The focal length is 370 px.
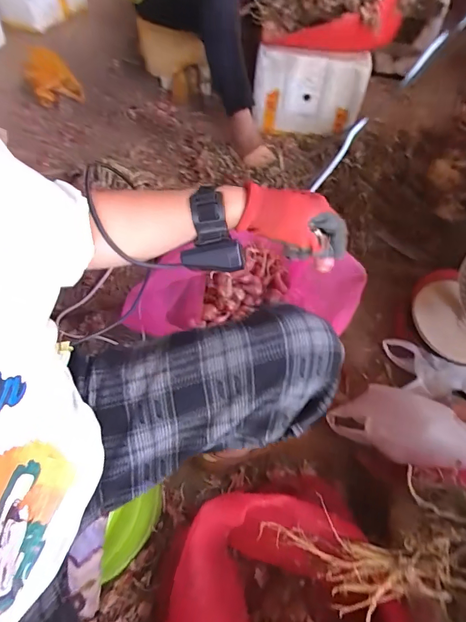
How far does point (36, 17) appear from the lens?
1712mm

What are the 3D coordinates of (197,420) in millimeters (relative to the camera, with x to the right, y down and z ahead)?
(-43, 131, 443)

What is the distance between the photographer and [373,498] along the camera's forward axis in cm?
73.8

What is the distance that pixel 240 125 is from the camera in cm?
138.6

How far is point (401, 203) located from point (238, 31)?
2.762 feet

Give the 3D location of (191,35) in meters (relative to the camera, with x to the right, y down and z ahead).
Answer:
(-0.149, -0.978, 1.314)

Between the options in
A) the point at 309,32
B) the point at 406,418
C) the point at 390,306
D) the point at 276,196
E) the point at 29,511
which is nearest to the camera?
the point at 29,511

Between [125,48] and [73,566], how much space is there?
192.5 centimetres

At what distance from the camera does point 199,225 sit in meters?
0.41

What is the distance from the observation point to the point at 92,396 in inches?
17.25

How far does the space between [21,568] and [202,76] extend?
170.6cm

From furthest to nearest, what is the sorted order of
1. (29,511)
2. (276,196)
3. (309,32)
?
1. (309,32)
2. (276,196)
3. (29,511)

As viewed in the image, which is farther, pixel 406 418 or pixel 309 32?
pixel 309 32

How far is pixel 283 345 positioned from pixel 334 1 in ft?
4.61

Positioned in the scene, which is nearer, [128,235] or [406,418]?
[128,235]

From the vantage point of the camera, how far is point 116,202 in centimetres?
41.1

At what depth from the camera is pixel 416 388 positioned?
0.84m

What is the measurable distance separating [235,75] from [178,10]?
28.4 cm

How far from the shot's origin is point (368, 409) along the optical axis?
0.78 m

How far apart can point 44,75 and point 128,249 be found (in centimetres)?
152.0

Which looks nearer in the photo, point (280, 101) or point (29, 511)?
point (29, 511)

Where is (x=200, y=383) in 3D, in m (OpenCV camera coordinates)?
(-0.038, 0.085, 0.433)

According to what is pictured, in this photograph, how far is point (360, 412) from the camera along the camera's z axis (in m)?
0.78
